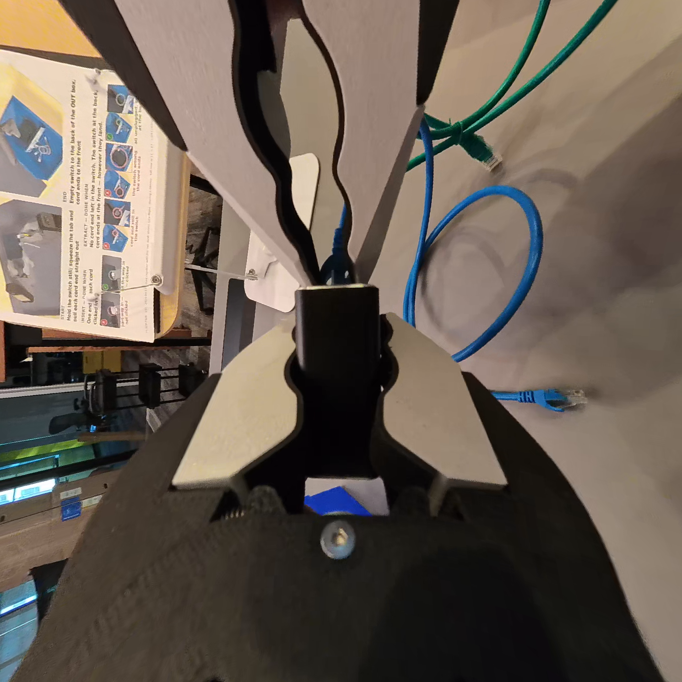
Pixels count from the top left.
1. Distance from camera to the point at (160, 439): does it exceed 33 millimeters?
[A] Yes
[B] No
A
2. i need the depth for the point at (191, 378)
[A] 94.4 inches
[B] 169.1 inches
A
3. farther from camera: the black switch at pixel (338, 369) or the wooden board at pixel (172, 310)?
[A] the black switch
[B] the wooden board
B
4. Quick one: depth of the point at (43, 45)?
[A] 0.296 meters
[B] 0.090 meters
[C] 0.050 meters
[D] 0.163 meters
A
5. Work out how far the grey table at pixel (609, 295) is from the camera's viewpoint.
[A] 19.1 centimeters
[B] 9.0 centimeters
A
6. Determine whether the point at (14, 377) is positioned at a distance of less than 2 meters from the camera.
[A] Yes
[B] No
B
